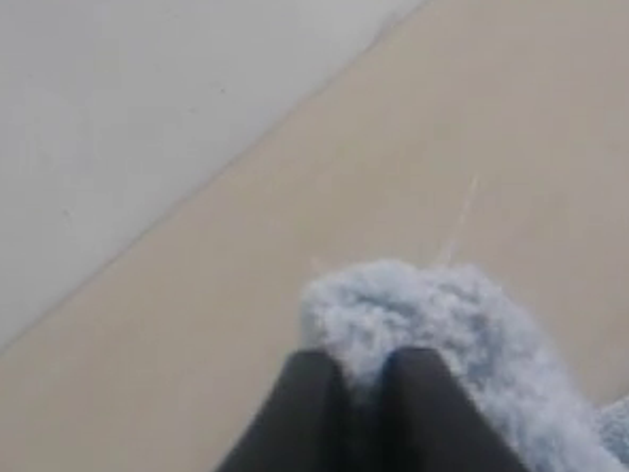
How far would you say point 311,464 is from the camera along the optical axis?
3.50 inches

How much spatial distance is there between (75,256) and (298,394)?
20.95 inches

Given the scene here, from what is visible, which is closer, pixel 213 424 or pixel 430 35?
pixel 213 424

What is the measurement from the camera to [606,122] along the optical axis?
0.530 m

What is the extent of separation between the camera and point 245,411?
1.693 ft

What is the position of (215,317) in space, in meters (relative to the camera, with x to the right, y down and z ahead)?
(-0.053, 0.044, 0.564)

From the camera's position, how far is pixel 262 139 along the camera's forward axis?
64.3 cm

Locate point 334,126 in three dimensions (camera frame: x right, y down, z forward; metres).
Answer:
(0.012, -0.065, 0.621)

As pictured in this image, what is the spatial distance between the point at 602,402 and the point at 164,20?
0.308m

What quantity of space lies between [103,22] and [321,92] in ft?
0.492

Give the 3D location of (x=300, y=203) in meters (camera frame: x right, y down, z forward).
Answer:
(-0.008, -0.019, 0.591)

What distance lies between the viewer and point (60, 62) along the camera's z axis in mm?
552

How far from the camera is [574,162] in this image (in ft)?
1.713

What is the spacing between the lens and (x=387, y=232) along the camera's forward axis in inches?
21.59

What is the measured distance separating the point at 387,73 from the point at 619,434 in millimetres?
289

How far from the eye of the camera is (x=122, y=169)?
1.983 feet

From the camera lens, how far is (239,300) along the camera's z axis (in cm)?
56.4

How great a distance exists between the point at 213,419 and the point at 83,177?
0.536 ft

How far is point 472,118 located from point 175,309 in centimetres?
19.5
